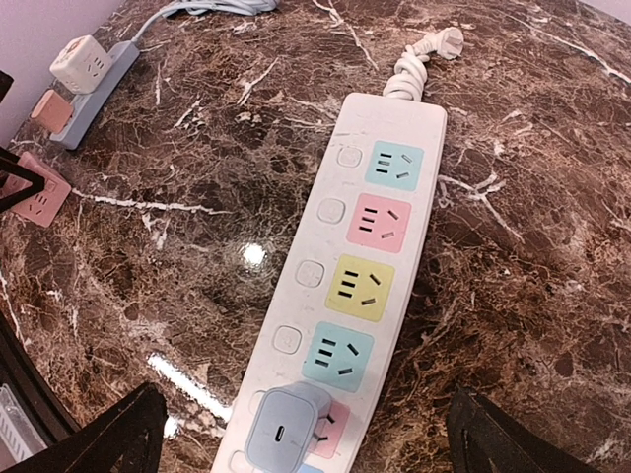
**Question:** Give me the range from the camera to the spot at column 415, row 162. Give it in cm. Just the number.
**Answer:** 21.0

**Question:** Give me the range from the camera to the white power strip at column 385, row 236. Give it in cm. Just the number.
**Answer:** 19.9

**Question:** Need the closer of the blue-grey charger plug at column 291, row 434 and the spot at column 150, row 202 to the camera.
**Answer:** blue-grey charger plug at column 291, row 434

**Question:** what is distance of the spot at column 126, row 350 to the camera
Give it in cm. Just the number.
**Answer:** 24.3

